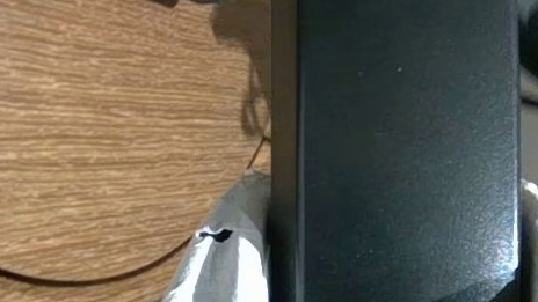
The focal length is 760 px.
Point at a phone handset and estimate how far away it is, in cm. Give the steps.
Location: (404, 161)
Endpoints: (272, 219), (517, 216)
Apparent span = sqrt((517 - 272)^2 + (219 - 216)^2) = 245 px
True span: about 3.0 cm
Distance = focal length * true span / apparent span = 760 * 3.0 / 245 = 9.3 cm
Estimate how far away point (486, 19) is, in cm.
9.3
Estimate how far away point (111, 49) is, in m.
0.37
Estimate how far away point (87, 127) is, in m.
0.37
